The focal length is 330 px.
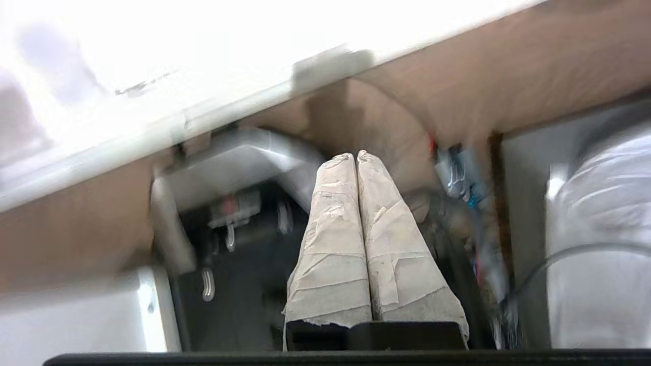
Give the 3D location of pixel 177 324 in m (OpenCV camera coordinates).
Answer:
(-0.146, 0.135, 0.313)

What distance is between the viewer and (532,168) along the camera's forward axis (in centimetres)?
66.0

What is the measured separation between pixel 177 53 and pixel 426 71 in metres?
0.611

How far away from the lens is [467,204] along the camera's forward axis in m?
0.908

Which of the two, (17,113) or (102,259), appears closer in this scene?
(17,113)

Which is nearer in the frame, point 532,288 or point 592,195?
point 592,195

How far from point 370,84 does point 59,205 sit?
1056mm

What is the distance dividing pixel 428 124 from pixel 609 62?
1.498 feet

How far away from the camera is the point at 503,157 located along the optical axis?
0.805 meters

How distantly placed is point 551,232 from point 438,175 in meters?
0.336

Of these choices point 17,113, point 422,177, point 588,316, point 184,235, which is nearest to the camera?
point 17,113

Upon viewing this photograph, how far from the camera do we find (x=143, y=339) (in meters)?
0.308

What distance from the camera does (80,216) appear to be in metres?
1.060

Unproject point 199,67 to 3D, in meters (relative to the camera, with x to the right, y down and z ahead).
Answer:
(-0.160, -0.145, 0.401)

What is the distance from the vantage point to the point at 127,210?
103.3 cm

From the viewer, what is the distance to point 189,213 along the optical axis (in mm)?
726

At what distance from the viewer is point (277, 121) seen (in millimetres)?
882

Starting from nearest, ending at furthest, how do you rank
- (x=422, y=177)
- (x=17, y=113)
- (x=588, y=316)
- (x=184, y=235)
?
(x=17, y=113), (x=588, y=316), (x=184, y=235), (x=422, y=177)

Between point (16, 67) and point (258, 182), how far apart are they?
40.4cm

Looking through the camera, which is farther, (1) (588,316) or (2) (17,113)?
(1) (588,316)

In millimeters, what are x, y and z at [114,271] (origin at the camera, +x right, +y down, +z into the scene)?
(-665, 269, 1000)

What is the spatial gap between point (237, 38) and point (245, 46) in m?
0.013

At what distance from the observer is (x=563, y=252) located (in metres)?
0.607
